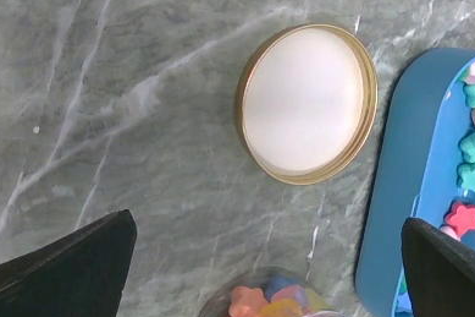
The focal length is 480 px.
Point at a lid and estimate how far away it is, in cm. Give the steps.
Pixel: (308, 85)
Endpoints: (307, 25), (307, 182)
Apparent size = 182 - 25 = 157 px
Real size ~ 8.6 cm
Distance = focal length * real size / apparent size = 480 * 8.6 / 157 = 26.3 cm
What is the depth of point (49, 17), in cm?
18.6
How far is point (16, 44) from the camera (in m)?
0.183
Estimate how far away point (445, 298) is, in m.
0.107
